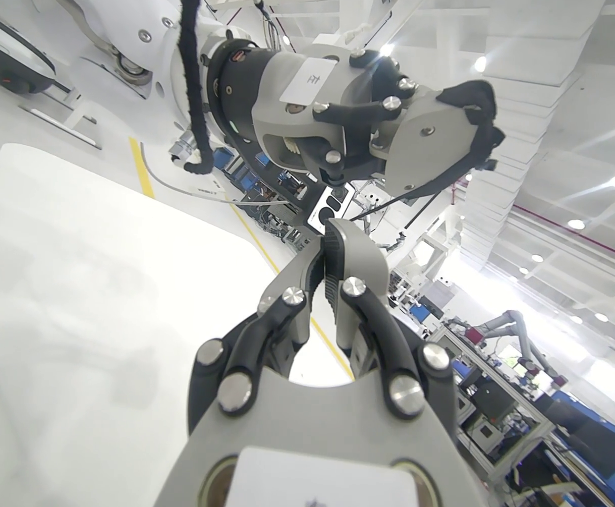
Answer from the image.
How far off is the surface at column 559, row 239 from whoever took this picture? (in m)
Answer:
4.782m
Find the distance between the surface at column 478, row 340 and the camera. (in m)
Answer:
2.873m
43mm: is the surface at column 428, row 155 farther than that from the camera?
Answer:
yes
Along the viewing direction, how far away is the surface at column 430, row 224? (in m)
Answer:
6.431m
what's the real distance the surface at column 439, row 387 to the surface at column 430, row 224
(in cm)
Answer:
741.2cm
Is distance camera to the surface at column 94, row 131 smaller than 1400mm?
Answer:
no
